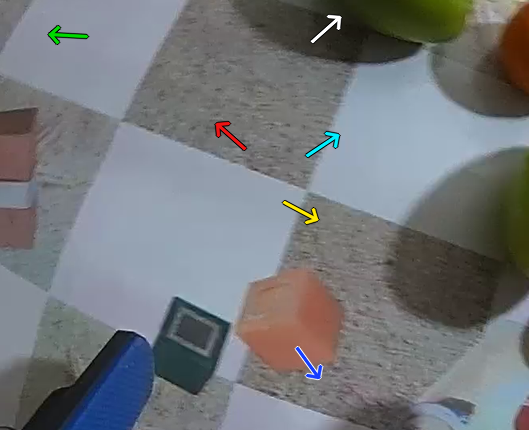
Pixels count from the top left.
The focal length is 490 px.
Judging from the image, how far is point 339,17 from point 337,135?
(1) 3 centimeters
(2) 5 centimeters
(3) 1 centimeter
2
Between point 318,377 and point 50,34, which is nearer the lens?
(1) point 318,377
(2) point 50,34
1
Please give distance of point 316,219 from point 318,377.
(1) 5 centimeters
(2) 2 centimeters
1
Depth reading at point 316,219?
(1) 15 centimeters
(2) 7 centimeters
1
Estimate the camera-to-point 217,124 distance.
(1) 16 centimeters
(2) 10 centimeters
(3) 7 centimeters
1
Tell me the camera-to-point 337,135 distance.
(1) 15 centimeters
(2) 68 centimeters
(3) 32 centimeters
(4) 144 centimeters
1
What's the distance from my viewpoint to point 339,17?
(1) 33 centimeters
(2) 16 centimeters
2
